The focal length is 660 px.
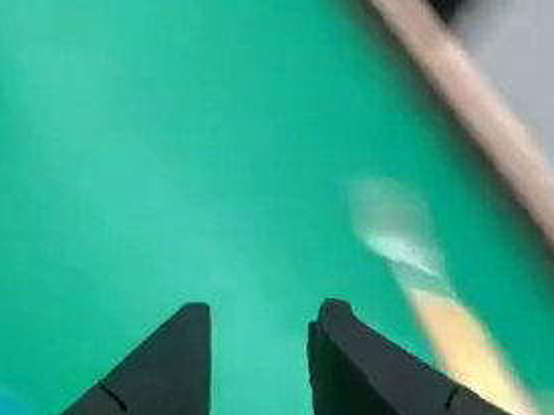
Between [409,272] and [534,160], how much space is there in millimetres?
129

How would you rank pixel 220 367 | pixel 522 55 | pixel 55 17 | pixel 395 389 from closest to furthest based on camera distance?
1. pixel 395 389
2. pixel 220 367
3. pixel 55 17
4. pixel 522 55

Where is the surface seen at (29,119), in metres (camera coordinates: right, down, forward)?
(-0.188, -0.066, 0.478)

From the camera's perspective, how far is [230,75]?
1.683 ft

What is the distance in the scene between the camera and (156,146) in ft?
1.588

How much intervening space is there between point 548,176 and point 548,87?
116.3 centimetres

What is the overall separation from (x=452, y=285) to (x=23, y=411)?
0.305m

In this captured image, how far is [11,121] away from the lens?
1.559ft

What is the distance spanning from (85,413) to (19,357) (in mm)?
392

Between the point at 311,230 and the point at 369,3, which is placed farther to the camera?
the point at 369,3

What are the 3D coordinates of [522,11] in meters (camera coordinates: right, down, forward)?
(0.569, -0.461, 1.631)

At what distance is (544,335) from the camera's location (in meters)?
0.473

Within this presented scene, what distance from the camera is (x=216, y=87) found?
0.507 metres

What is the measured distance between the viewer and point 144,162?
47.8 cm

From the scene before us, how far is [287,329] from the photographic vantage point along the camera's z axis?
45.1cm

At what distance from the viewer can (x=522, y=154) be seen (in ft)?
1.669

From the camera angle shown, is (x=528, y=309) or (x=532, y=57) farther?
(x=532, y=57)

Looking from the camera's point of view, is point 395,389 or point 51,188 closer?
point 395,389

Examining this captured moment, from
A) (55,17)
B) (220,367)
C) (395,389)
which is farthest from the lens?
(55,17)

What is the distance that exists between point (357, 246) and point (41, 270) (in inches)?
8.80

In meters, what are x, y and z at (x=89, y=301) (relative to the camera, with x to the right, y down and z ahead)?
(-0.129, 0.064, 0.438)

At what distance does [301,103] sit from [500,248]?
0.179 metres

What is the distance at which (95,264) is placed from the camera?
0.448 metres
